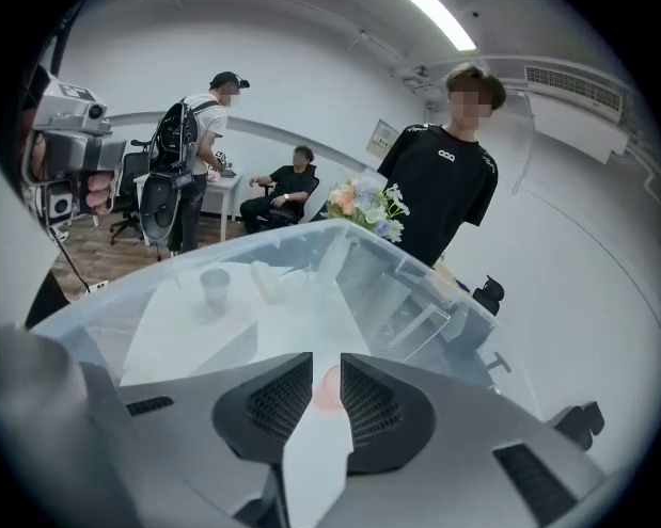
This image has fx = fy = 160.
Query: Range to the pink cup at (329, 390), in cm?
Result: That's 22.6cm.
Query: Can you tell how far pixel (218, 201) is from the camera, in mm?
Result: Depth: 2018mm.
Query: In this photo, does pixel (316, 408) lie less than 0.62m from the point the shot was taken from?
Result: Yes.
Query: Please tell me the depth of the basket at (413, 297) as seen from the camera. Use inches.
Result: The depth is 12.0in.
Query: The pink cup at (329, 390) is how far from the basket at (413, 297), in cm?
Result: Straight line: 23.6cm.
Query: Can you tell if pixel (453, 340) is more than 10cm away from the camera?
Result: Yes.
